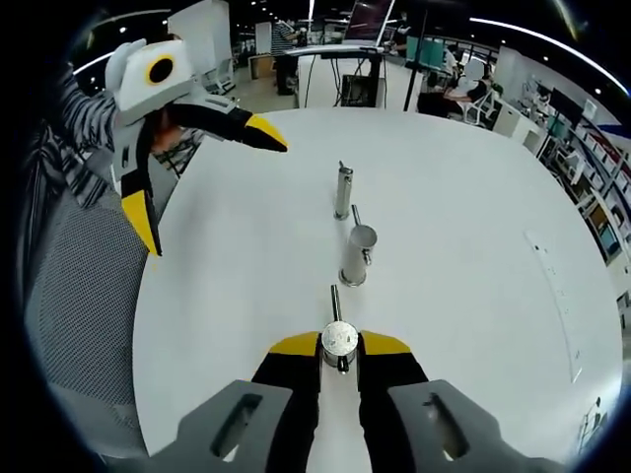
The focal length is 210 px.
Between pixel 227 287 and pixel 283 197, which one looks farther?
pixel 283 197

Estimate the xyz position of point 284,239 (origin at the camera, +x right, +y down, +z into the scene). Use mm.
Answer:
(-46, -1, 217)

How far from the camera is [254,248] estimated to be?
0.688 feet

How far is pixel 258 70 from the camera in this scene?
3.414 metres

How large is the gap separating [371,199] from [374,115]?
31.7 centimetres

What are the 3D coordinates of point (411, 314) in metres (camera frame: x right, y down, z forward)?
(0.076, 0.067, 0.172)

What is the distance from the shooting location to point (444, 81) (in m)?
1.499

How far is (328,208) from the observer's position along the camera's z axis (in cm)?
24.5

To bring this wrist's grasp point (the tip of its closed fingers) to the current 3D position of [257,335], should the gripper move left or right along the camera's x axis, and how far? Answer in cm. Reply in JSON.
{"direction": "left", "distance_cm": 6.4}

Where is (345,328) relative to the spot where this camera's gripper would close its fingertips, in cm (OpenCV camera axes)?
(0.6, -1.3, -1.7)

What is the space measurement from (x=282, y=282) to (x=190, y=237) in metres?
0.135

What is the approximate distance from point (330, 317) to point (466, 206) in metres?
0.252

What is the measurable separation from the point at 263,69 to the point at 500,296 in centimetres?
540.5

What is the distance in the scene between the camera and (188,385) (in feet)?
0.400

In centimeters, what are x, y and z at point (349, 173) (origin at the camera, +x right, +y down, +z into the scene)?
(2.0, -6.2, 18.5)

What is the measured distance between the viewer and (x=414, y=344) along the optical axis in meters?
0.156

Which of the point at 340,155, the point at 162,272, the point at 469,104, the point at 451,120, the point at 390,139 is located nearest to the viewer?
the point at 162,272

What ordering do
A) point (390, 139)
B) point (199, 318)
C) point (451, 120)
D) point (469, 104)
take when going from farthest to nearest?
point (469, 104)
point (451, 120)
point (390, 139)
point (199, 318)

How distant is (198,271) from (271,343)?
0.365 ft

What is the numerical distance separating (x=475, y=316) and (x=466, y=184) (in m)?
0.231

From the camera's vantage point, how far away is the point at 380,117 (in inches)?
16.91

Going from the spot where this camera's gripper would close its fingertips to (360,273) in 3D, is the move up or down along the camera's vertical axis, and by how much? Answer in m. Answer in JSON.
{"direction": "up", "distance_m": 0.035}

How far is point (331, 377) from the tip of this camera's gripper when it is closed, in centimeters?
4.9

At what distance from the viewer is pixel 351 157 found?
313 mm

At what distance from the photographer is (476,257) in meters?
0.208

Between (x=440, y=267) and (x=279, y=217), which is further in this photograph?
(x=279, y=217)

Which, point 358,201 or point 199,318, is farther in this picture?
point 358,201
